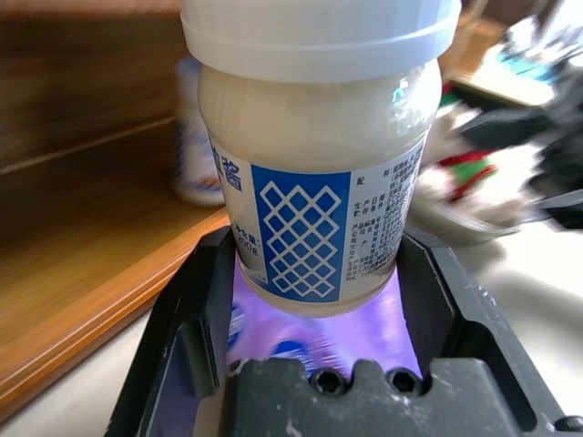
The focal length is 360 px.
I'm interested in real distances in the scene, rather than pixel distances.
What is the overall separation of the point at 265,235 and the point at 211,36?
43mm

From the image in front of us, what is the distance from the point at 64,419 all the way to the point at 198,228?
129 millimetres

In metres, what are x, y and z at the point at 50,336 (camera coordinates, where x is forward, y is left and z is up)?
(0.163, 0.110, -0.054)

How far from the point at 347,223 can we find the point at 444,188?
0.30 m

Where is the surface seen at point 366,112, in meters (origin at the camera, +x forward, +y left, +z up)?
(0.063, -0.013, 0.019)

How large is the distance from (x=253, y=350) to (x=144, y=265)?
0.08 metres

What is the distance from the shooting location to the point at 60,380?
0.549 feet

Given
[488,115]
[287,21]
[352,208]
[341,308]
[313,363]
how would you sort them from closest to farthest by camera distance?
[287,21]
[352,208]
[341,308]
[313,363]
[488,115]

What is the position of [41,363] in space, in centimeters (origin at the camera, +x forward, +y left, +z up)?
(15.8, 11.1, -6.4)

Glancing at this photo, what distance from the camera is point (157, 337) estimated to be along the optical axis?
67 millimetres

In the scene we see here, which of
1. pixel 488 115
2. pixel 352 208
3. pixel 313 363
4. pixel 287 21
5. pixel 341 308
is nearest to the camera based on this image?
pixel 287 21

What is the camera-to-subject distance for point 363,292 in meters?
0.10

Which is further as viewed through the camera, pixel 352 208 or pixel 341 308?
pixel 341 308

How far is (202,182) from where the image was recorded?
0.28 metres

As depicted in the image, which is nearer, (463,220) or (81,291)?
(81,291)

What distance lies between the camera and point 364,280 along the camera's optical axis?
96mm

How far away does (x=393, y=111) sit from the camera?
6.5 cm

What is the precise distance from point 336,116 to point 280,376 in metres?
0.05

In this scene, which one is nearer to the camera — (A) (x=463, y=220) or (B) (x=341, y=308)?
(B) (x=341, y=308)

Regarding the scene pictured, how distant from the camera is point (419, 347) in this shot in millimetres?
90

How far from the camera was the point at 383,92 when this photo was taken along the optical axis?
6.3 centimetres

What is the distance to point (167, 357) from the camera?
64 mm
